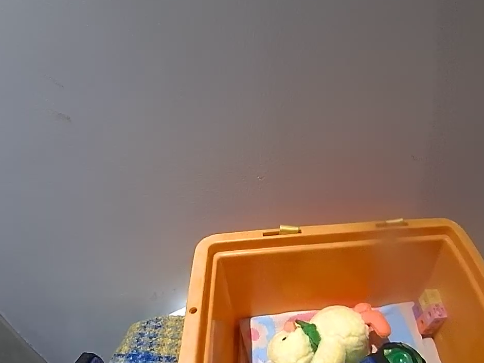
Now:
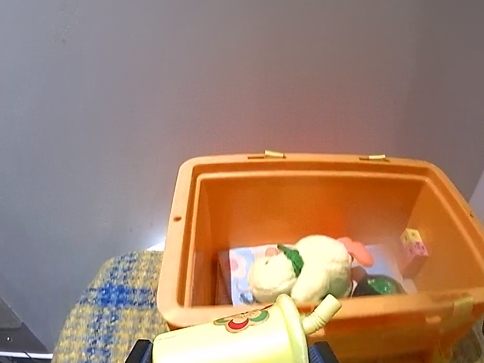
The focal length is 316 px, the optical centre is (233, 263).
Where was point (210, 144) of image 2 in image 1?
[227, 215]
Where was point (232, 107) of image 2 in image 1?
[246, 177]
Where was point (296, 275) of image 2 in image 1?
[312, 350]
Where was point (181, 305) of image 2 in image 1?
out of view
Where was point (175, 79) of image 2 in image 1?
[185, 153]
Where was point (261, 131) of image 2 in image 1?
[277, 199]
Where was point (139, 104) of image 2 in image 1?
[151, 179]
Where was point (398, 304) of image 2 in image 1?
out of view
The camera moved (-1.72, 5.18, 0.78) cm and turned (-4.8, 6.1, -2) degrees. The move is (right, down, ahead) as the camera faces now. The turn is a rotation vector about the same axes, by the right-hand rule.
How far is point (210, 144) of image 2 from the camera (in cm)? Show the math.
Match in image 1: (227, 215)
Lens distortion: too large to triangulate
Depth ≈ 35.2 cm
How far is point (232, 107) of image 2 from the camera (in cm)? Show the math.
Match in image 1: (246, 177)
Lens distortion: too large to triangulate
Depth ≈ 32.2 cm
